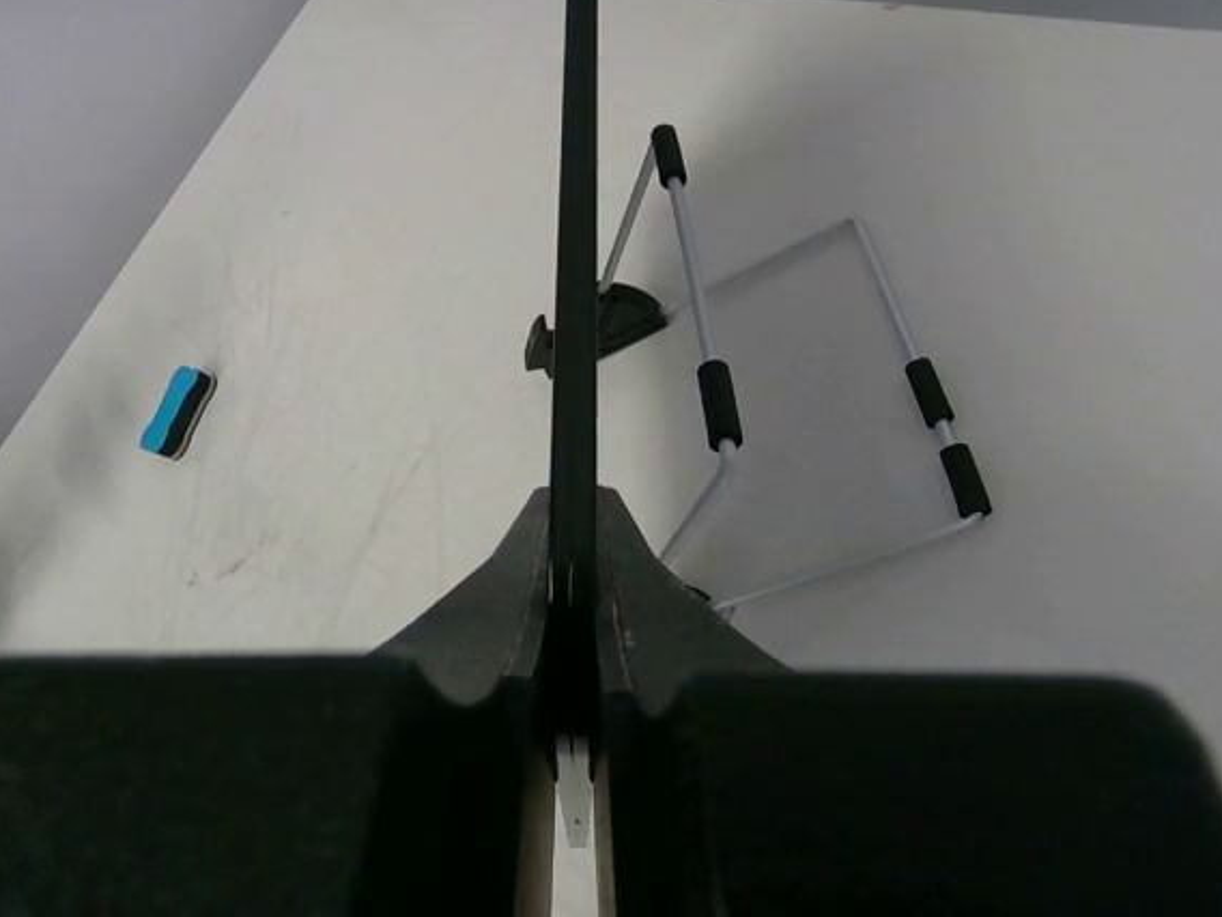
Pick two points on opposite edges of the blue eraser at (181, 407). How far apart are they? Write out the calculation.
Physical size ≈ 6.8 cm
Edges: (159, 452), (200, 371)
Size in pixels = √((200 − 159)² + (452 − 371)²) = 91 px
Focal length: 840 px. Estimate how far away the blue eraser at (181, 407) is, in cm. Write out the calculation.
Depth = focal length × physical size ÷ size in pixels = 840 × 6.8 ÷ 91 = 62.8 cm
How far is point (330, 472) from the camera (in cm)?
52.4
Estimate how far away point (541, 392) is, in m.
0.447
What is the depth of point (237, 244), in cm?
74.1
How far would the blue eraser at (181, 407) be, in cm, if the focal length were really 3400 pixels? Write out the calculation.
Depth = focal length × physical size ÷ size in pixels = 3400 × 6.8 ÷ 91 = 254.1 cm
